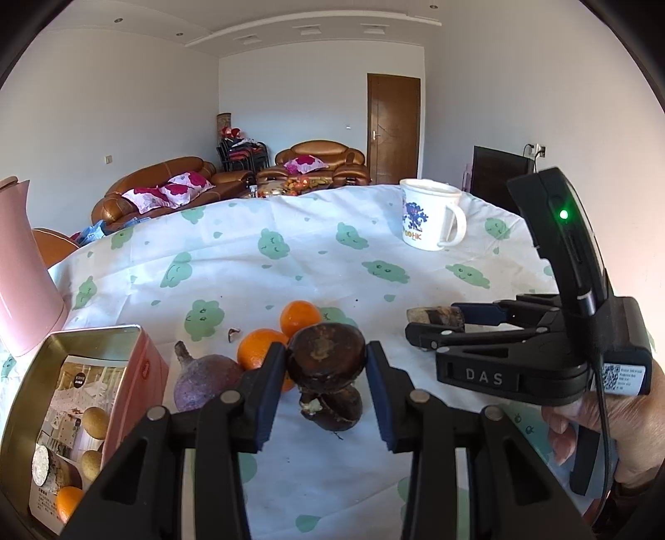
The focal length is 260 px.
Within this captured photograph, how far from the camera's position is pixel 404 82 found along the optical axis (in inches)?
118.21

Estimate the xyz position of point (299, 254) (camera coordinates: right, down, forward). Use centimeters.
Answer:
(-3.6, -4.2, 35.2)

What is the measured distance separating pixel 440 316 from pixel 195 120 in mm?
4303

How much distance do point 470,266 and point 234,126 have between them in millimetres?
4677

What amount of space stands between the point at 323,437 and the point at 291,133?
14.488 feet

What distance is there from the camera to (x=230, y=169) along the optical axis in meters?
3.530

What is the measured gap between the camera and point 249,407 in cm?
7.3

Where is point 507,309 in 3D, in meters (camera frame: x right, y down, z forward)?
(0.143, 0.020, 0.161)

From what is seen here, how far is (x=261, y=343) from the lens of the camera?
0.513 feet

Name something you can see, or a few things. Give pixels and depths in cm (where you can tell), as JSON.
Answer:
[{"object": "purple fruit", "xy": [204, 380], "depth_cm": 12.5}, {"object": "open tin", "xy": [83, 345]}, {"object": "dark brown round fruit", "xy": [326, 353], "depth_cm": 10.9}]

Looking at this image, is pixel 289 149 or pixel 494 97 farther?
pixel 289 149

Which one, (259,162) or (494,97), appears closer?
(494,97)

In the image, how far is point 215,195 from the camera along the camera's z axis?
2.486 meters

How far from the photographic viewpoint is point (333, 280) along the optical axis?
0.950ft

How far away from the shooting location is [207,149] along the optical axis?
3.412 m

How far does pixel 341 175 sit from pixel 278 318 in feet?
10.603

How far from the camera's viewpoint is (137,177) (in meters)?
1.979
